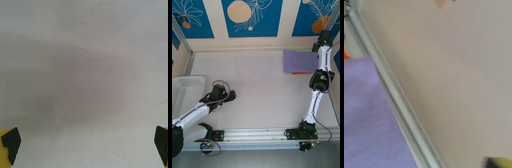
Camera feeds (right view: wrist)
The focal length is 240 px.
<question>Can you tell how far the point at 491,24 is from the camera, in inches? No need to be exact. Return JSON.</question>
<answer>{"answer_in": 6}</answer>
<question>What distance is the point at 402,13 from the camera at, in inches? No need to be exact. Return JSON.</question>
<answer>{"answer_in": 9}</answer>
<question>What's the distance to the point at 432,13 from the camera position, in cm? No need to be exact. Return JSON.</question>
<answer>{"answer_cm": 19}</answer>
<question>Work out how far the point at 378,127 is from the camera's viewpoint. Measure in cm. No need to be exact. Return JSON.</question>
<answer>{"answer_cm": 20}</answer>
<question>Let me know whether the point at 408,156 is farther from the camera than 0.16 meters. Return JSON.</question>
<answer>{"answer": true}</answer>
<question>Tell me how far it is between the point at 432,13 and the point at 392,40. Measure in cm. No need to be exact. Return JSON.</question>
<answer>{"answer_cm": 8}</answer>
